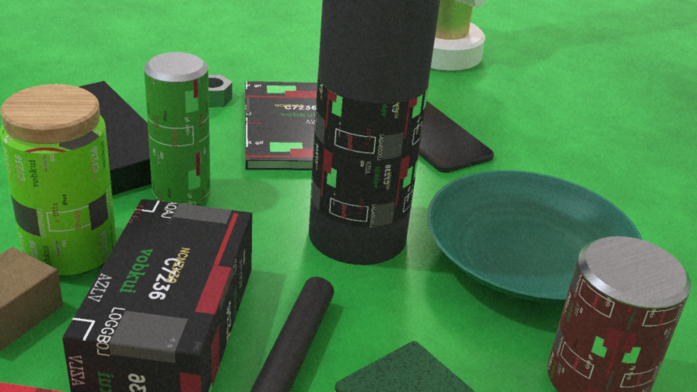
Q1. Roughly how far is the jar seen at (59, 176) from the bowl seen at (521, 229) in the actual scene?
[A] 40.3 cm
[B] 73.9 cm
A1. A

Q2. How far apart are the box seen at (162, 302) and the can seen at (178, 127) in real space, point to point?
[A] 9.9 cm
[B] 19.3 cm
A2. B

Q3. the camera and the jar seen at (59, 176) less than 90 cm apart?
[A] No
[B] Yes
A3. B

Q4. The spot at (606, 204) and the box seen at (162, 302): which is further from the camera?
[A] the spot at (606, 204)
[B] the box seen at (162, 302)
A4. A

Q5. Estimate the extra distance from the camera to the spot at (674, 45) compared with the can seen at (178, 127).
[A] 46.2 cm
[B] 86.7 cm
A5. A

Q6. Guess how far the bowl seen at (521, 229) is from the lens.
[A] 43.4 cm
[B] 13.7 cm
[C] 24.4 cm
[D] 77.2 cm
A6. D

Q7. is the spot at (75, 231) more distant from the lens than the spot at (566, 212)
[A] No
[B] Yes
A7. A

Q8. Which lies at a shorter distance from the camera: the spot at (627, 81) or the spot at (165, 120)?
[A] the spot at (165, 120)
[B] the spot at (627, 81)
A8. A

